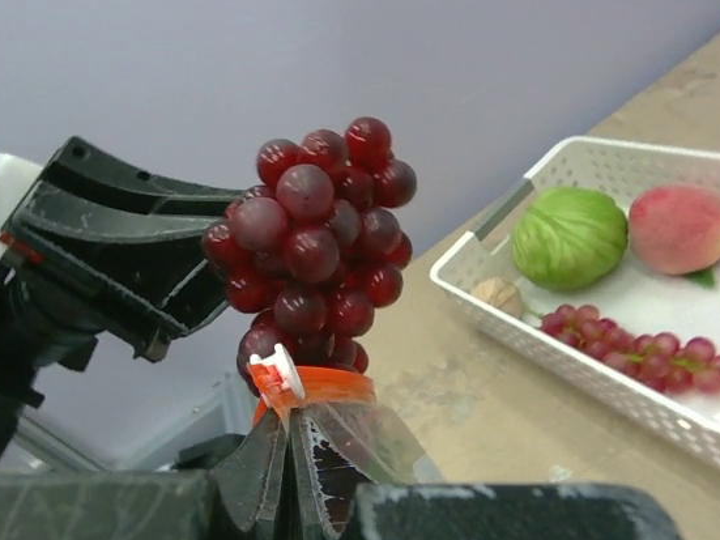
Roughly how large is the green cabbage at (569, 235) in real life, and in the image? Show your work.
True span ≈ 9.2 cm
Opposite edges: (569, 187), (569, 289)
Span in pixels = 289 - 187 = 102 px
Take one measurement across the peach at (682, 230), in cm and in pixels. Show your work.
True span ≈ 7.3 cm
Opposite edges: (678, 184), (686, 273)
Span in pixels = √((686 - 678)² + (273 - 184)²) = 89 px
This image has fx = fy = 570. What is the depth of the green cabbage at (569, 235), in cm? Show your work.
Depth = focal length × true span / span in pixels = 570 × 9.2 / 102 = 51.4 cm
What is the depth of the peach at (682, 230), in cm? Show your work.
Depth = focal length × true span / span in pixels = 570 × 7.3 / 89 = 46.8 cm
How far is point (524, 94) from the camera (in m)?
0.681
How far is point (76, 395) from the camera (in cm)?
74.3
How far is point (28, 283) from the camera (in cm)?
26.5
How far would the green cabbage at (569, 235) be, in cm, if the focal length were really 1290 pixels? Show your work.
Depth = focal length × true span / span in pixels = 1290 × 9.2 / 102 = 116.4 cm
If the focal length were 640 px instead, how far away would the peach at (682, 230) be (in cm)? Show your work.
Depth = focal length × true span / span in pixels = 640 × 7.3 / 89 = 52.5 cm
